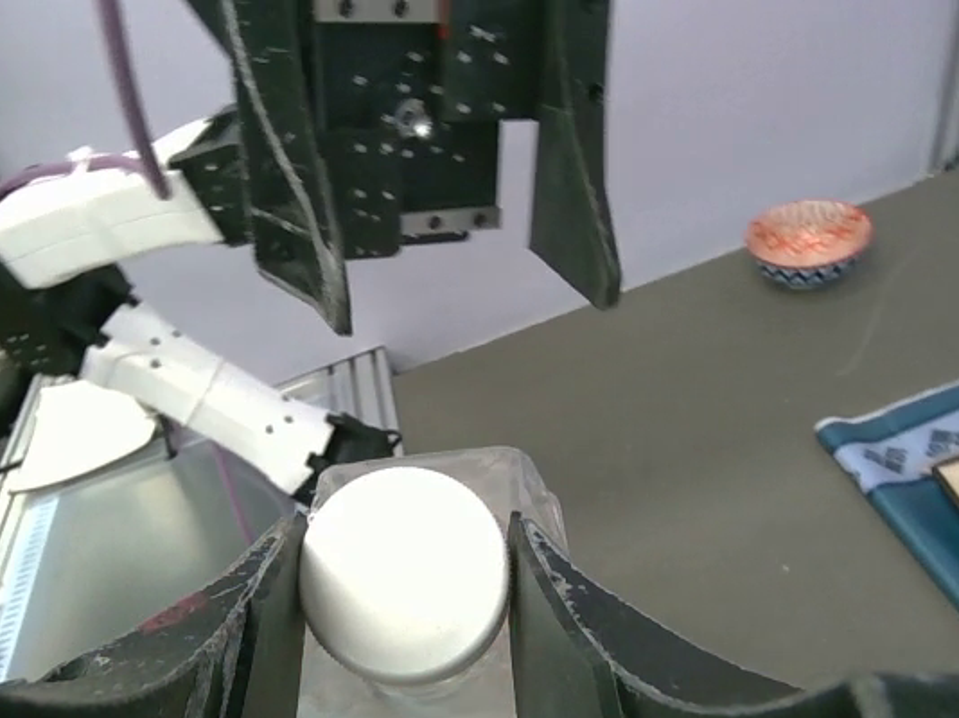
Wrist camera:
Q1. What's the depth of the small patterned bowl in this frame? Use a full sentence.
A1. The distance from the camera to the small patterned bowl comes out to 74.9 centimeters.

Q2. Would the white cap located at <404, 569> go between two walls 9.1 centimeters apart? Write 1 for yes and 0 for no.
A2. 1

Q3. Distance of the white cap located at <404, 569> from the lens? Use a full sentence.
A3. The white cap located at <404, 569> sits 12.3 centimeters from the camera.

